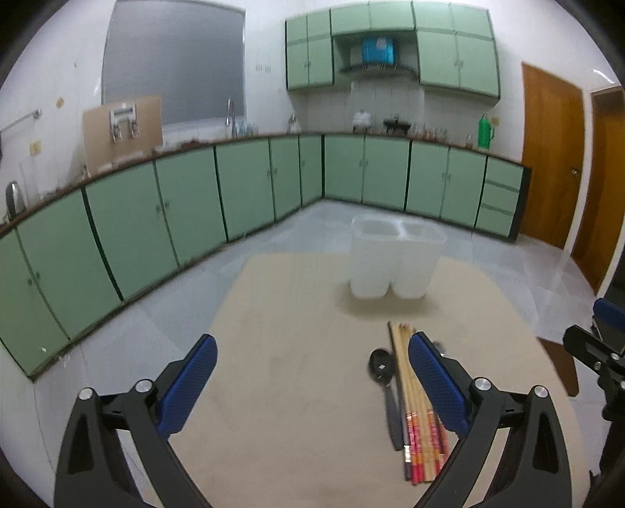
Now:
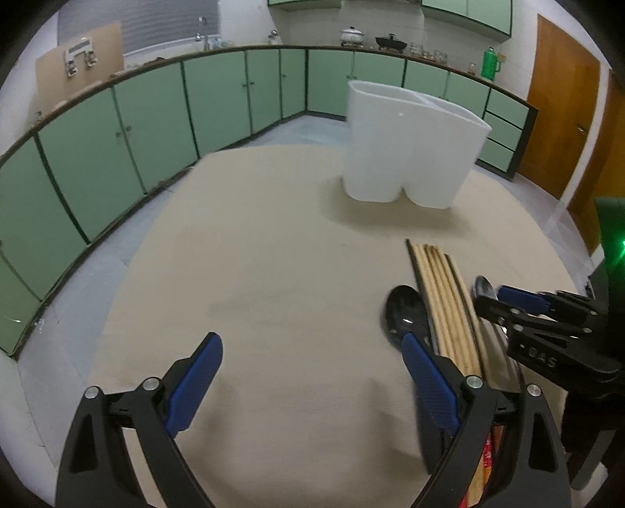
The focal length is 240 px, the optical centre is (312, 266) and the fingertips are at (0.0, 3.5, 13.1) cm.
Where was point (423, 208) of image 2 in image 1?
[404, 299]
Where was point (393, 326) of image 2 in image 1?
[372, 370]
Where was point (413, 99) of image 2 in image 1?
[393, 230]
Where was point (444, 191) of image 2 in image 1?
[418, 287]
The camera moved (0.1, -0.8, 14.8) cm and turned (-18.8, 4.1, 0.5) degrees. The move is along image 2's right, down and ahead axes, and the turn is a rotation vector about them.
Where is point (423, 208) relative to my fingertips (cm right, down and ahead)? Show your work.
Same point in image 1: (404, 299)
Lens distortion: too large to triangulate
Depth ≈ 25.5 cm
Right of the camera ≈ 13.1 cm
Down from the camera ≈ -6.8 cm
Offset = (right, down, depth) - fingertips = (13.1, -6.8, 25.5) - (0.0, 3.5, 13.1) = (13.1, -10.3, 12.4) cm
Is that point where the fingertips would close? no
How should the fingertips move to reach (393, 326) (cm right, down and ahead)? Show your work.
Same point in image 1: (372, 370)
Lens distortion: too large to triangulate
Depth ≈ 15.6 cm
Right of the camera ≈ 5.6 cm
Down from the camera ≈ 4.2 cm
Offset = (right, down, depth) - fingertips = (5.6, 4.2, 15.6) - (0.0, 3.5, 13.1) = (5.6, 0.7, 2.5) cm
Is that point where the fingertips would close? no
